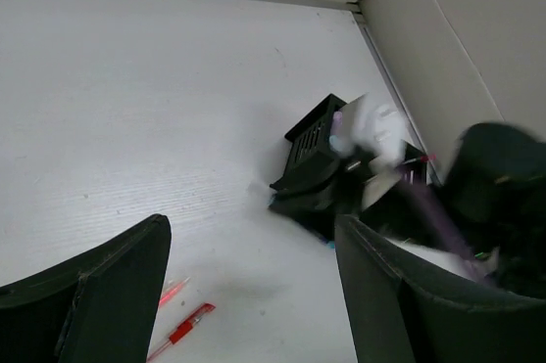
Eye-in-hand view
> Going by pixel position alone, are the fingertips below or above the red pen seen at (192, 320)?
above
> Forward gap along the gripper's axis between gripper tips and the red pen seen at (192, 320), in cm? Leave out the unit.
7.5
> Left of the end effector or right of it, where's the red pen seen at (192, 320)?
left
